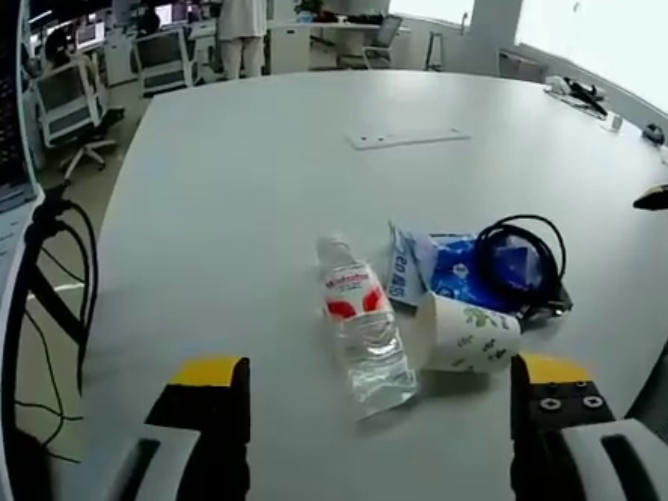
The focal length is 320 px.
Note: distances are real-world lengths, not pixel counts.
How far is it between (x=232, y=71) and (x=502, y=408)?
114.67 inches

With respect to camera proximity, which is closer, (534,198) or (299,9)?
(534,198)

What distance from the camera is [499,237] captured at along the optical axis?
0.329 metres

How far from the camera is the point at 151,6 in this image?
6.447ft

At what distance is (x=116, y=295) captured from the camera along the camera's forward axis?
0.999ft

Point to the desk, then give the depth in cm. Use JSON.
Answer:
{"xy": [267, 171], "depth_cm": 48.9}

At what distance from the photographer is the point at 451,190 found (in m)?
0.467

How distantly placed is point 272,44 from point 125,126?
65.90 inches

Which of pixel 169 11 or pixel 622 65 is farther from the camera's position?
pixel 169 11

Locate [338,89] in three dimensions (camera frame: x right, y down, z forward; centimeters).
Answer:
(0.2, -45.2, 82.1)

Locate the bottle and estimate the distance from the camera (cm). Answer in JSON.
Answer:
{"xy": [361, 334], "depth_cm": 23.8}

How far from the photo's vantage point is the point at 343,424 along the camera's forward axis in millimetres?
229

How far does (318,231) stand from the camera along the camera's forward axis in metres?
0.390

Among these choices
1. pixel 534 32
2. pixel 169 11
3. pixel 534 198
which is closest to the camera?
pixel 534 198

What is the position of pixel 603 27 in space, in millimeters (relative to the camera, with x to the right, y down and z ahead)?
(2049, -1717, 1317)

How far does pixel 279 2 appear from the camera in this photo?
4314 mm

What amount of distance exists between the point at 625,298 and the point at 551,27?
2860 millimetres

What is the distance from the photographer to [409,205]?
433 mm

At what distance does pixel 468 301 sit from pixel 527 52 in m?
3.006
